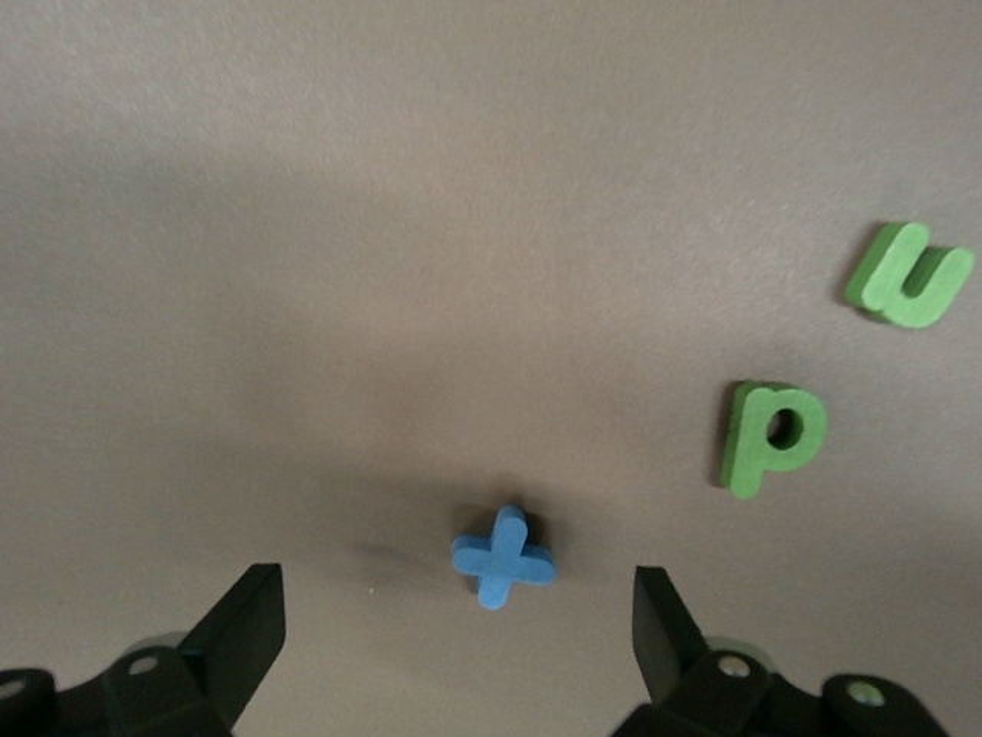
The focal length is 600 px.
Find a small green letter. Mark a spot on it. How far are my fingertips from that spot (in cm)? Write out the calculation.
Where the fingertips would meet: at (458, 600), depth ~ 16.4 cm
Small green letter: at (755, 452), depth ~ 16.2 cm
Ahead = object depth - fingertip depth = 16.2 - 16.4 = -0.2 cm
Right of the fingertips ~ 8.2 cm
Down from the fingertips ~ -4.1 cm
Distance = sqrt(ahead**2 + right**2 + down**2) = sqrt((-0.2)**2 + 8.2**2 + (-4.1)**2) = 9.2 cm
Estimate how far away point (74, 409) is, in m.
0.164
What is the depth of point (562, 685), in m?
0.188
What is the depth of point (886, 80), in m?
0.149
